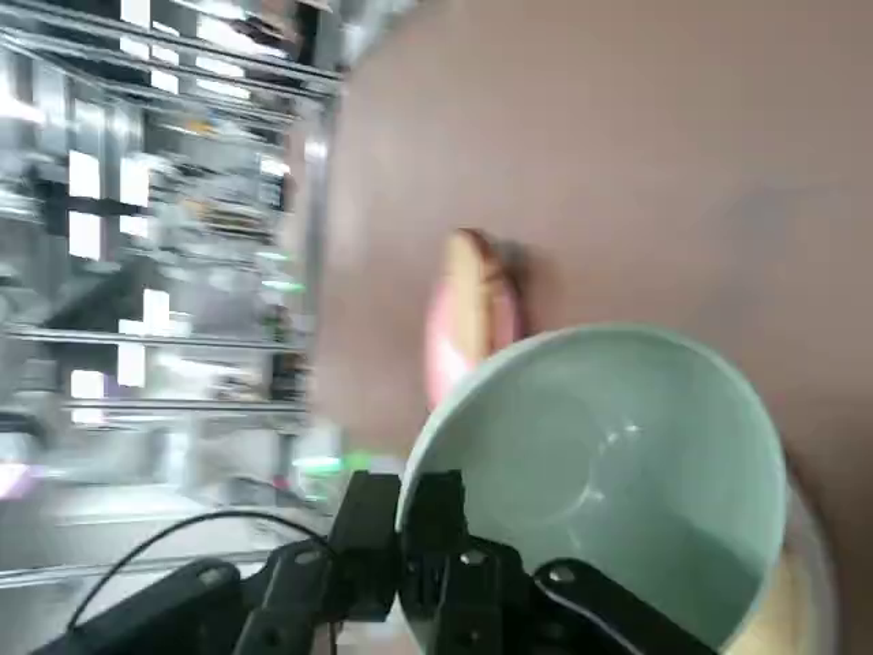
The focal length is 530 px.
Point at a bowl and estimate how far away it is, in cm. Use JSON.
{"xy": [617, 449], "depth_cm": 18.2}
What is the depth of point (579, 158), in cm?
43.4
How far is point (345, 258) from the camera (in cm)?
142.8
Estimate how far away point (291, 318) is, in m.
2.892
